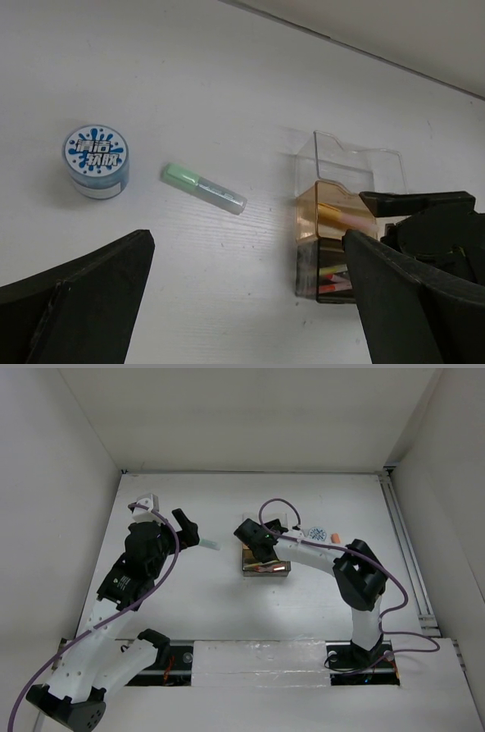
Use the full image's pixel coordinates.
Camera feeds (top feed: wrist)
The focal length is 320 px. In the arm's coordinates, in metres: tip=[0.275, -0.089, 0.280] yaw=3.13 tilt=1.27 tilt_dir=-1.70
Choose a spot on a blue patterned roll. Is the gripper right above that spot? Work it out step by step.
Blue patterned roll: pixel (95, 160)
Going straight down, the gripper lands at: (174, 287)
Gap right in the picture ~ -0.098 m
Gap up in the picture ~ 0.118 m
Picture right, in the arm's axes = (cos(yaw), sin(yaw)) = (cos(3.13), sin(3.13)) = (-1.000, 0.012)
Picture up, in the arm's axes = (-sin(yaw), cos(yaw)) = (-0.012, -1.000)
Move = gap right * picture right + gap up * picture up = -0.098 * (-1.000, 0.012) + 0.118 * (-0.012, -1.000) = (0.097, -0.119) m
Target = tip + move = (0.275, -0.089) + (0.097, -0.119) = (0.372, -0.208) m
Distance to move = sqrt(0.097**2 + (-0.119)**2) = 0.154 m
Lined up (within 0.02 m)? 0.154 >= 0.02, so no
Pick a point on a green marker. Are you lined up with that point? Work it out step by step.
Green marker: pixel (202, 188)
Going straight down, the gripper lands at: (174, 287)
Gap right in the picture ~ 0.024 m
Gap up in the picture ~ 0.126 m
Picture right, in the arm's axes = (cos(yaw), sin(yaw)) = (cos(3.13), sin(3.13)) = (-1.000, 0.012)
Picture up, in the arm's axes = (-sin(yaw), cos(yaw)) = (-0.012, -1.000)
Move = gap right * picture right + gap up * picture up = 0.024 * (-1.000, 0.012) + 0.126 * (-0.012, -1.000) = (-0.026, -0.126) m
Target = tip + move = (0.275, -0.089) + (-0.026, -0.126) = (0.249, -0.215) m
Distance to move = sqrt((-0.026)**2 + (-0.126)**2) = 0.129 m
Lined up (within 0.02 m)? 0.129 >= 0.02, so no
